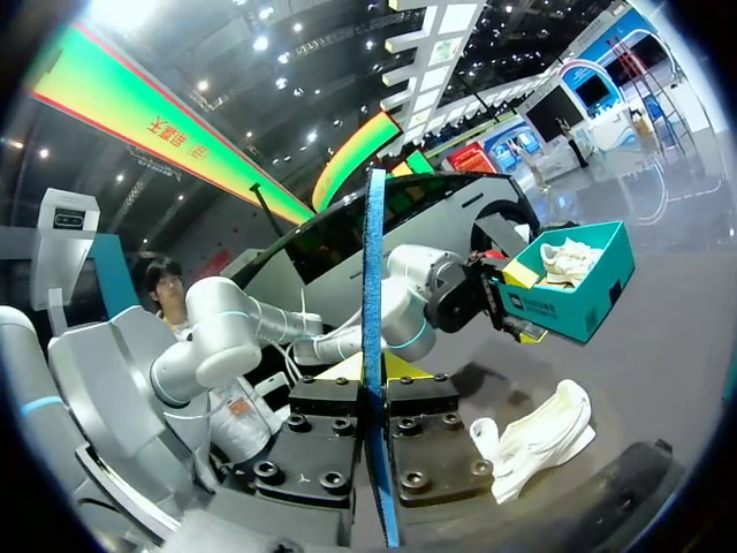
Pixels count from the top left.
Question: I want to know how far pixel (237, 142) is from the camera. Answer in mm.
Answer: About 4842 millimeters.

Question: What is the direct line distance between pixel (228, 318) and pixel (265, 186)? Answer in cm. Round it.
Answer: About 660 centimeters.

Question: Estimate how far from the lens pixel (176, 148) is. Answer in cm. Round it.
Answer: About 348 centimeters.

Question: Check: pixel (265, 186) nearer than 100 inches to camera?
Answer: No.

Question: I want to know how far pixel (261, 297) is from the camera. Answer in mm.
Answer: About 2669 millimeters.

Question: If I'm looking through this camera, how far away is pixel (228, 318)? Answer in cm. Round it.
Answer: About 37 centimeters.

